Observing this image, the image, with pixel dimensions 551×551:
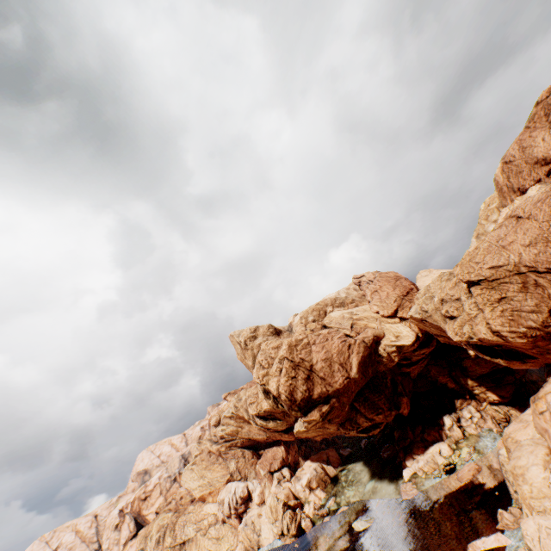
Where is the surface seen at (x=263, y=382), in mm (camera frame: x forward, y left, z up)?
(53312, 2416, -20742)

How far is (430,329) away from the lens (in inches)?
2003

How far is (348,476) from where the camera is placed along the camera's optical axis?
223ft

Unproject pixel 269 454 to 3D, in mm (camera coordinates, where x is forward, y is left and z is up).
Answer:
(77938, 1583, -50538)

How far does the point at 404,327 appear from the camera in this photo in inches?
2203

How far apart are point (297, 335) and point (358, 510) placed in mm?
36375

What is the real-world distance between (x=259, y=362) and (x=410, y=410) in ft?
128

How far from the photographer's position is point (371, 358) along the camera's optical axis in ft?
174

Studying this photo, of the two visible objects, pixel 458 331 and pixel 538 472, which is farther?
pixel 458 331

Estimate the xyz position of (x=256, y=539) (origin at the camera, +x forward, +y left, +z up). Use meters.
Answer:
(64.25, 4.32, -61.54)

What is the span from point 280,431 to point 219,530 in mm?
30578

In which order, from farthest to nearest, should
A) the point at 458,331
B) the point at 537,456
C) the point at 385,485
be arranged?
the point at 385,485
the point at 458,331
the point at 537,456

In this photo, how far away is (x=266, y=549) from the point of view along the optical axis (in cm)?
6128

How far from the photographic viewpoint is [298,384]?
50.1m

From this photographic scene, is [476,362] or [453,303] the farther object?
[476,362]

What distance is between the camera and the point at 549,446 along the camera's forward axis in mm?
24891

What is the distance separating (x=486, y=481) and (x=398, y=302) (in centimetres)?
3095

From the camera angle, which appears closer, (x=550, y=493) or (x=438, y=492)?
(x=550, y=493)

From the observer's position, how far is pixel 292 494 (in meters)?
66.9

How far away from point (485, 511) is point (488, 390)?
2884cm

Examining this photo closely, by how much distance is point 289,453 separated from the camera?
79250 mm

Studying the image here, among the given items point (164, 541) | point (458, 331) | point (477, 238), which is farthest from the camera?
point (164, 541)

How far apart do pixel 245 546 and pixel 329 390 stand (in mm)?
49747
